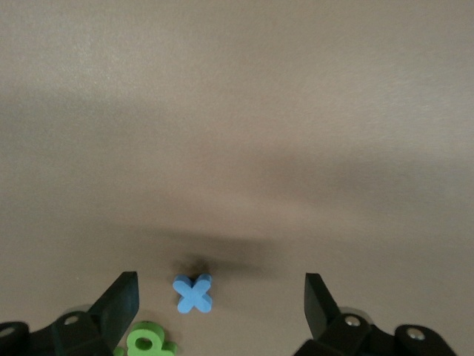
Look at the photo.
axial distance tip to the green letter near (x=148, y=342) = 3.0 centimeters
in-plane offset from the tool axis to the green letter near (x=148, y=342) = Left 5.3 centimeters; down 5.3 centimeters
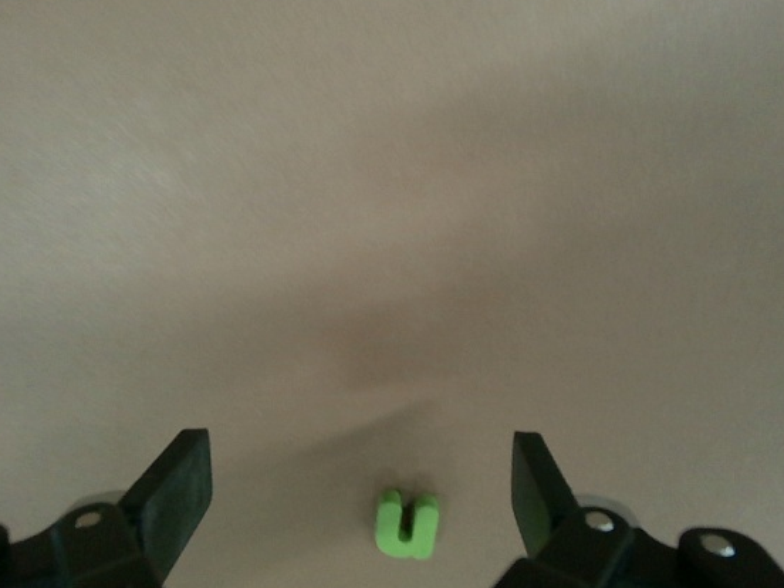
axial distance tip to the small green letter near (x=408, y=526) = 4.8 centimeters
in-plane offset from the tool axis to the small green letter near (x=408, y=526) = Right 1.5 centimeters; down 4.8 centimeters
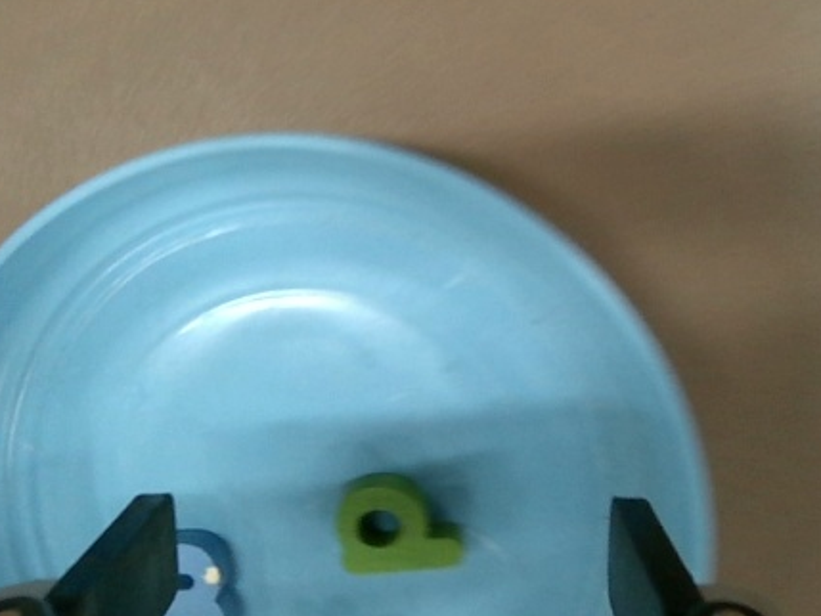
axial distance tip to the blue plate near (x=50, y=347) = 3.3 centimeters
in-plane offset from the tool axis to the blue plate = Left 9.2 centimeters; up 3.6 centimeters
